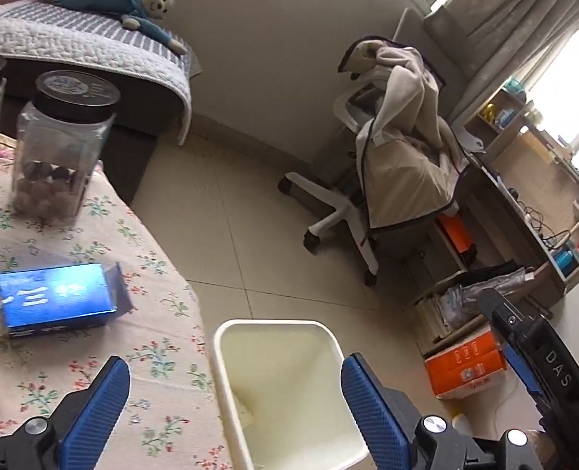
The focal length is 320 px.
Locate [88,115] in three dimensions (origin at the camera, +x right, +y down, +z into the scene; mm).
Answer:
(-178, -119, 240)

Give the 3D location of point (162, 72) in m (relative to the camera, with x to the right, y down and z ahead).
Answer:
(-0.215, -0.306, 0.499)

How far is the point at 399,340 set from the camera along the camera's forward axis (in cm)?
119.9

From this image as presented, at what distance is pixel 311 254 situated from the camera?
1166 mm

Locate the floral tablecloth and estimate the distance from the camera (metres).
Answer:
(149,453), 0.212 metres

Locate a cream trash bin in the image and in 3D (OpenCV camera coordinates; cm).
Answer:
[298, 410], at (2.5, 29.4, 48.7)

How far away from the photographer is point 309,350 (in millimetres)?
490

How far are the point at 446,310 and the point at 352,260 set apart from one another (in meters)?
0.479

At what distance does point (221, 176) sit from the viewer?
1138 mm

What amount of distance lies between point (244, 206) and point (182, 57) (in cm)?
56.2

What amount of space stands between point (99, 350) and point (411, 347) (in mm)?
1249

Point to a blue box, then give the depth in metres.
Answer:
[58,298], 0.217 metres

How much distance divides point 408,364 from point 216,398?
104.7cm

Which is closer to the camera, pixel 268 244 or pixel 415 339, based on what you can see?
pixel 268 244

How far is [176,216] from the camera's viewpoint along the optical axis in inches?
33.30

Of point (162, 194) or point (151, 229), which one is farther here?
point (162, 194)

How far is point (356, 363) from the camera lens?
104 mm

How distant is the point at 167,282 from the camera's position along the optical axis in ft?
1.176

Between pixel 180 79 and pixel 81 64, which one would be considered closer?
pixel 81 64

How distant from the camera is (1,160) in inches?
11.43
